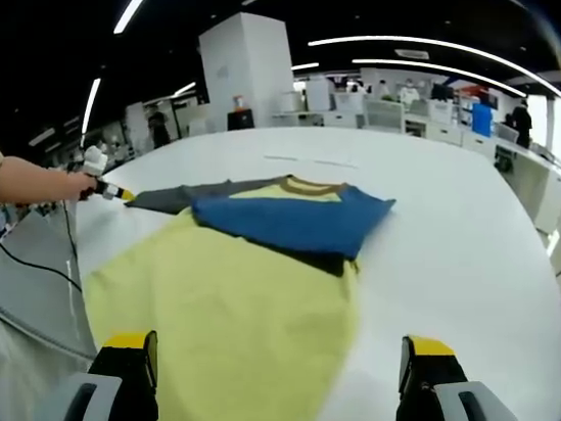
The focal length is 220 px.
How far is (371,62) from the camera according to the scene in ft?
15.282

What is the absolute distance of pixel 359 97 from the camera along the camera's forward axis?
208.2 cm

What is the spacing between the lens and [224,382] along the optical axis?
114 millimetres

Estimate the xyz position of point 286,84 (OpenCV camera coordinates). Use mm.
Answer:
(119, -2137, 3221)

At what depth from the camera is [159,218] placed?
36.9cm

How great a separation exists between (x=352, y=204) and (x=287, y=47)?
4.045m

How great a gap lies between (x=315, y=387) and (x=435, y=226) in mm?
244

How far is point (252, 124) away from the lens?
281.8 cm

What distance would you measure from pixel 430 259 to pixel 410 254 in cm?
2.5

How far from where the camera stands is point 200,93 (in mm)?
3410

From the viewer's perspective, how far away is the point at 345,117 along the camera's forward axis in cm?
216.1

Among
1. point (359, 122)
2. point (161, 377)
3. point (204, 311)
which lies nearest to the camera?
point (161, 377)

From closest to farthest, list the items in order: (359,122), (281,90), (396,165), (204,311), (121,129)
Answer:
(204,311)
(396,165)
(359,122)
(281,90)
(121,129)

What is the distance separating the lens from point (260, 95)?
9.502ft

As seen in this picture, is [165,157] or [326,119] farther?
[326,119]

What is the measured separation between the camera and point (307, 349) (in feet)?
0.436

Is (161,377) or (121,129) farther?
(121,129)

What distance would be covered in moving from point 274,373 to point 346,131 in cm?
94.3

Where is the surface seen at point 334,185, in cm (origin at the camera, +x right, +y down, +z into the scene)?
(9.4, -4.4, 36.9)

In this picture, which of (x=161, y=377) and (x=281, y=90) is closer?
(x=161, y=377)

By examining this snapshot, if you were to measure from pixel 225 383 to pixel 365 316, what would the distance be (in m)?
0.120

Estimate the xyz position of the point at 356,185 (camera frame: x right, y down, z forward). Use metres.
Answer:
(0.139, -0.048, 0.383)

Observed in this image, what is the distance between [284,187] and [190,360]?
0.316m
